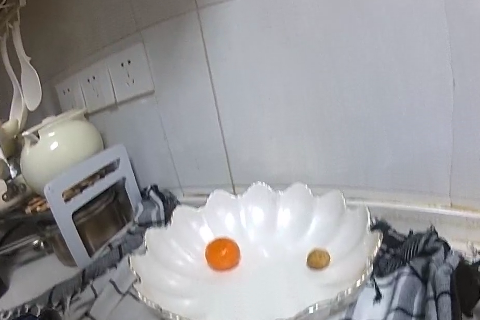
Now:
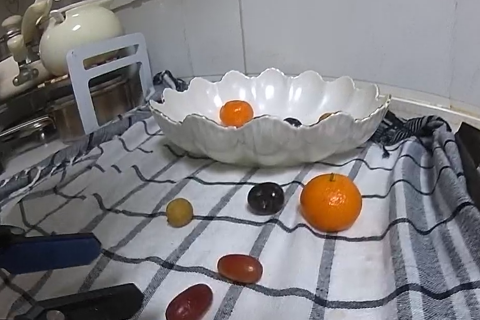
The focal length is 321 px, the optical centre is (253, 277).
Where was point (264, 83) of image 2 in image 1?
[251, 205]
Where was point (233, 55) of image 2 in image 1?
[217, 163]
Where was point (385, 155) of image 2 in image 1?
[376, 299]
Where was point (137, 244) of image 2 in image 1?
out of view
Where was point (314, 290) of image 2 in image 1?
out of view
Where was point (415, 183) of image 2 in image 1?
out of view
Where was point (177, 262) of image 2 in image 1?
out of view
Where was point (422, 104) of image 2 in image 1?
[419, 208]
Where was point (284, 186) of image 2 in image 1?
out of view
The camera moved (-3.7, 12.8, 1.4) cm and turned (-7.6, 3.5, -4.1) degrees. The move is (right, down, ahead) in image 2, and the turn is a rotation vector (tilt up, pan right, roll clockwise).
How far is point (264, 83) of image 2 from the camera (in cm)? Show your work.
Match in image 1: (251, 205)
Lens distortion: too large to triangulate
Depth: about 42.6 cm
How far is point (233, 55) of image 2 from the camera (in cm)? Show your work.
Match in image 1: (217, 163)
Lens distortion: too large to triangulate
Depth: about 44.7 cm
